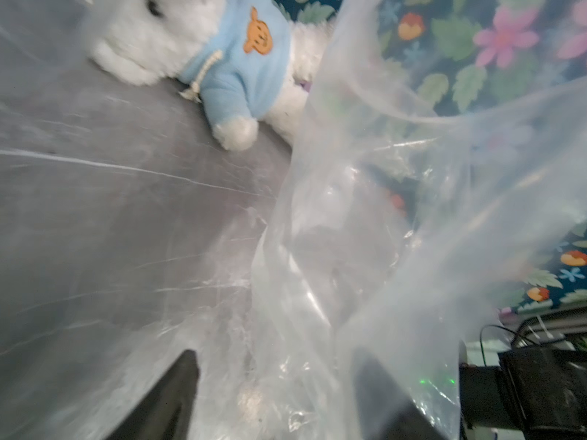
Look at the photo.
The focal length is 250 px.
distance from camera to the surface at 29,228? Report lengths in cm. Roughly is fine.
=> The depth is 14 cm.
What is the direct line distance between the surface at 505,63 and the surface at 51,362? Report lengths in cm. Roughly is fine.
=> My estimate is 64 cm.
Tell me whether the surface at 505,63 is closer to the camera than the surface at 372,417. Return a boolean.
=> False
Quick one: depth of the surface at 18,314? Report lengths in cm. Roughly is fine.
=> It's roughly 13 cm from the lens.
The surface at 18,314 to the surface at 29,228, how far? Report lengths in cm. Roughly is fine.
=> Just about 5 cm.
